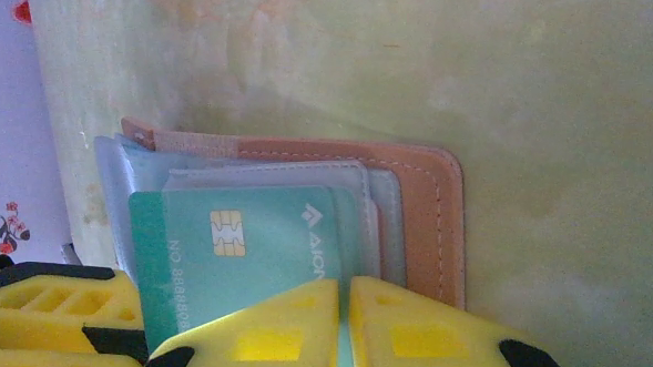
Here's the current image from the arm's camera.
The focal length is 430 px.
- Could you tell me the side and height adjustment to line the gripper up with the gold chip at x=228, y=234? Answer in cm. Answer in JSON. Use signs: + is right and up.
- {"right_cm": -2.8, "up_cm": 0.7}
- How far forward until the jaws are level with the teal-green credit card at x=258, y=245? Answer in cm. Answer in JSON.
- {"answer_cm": 1.1}
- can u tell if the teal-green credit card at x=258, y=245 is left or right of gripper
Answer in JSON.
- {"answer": "left"}
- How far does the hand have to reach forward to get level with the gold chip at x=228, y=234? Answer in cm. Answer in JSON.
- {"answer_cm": 1.3}
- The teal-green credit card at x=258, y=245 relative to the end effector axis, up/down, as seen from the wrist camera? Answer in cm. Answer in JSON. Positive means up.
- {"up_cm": 0.6}
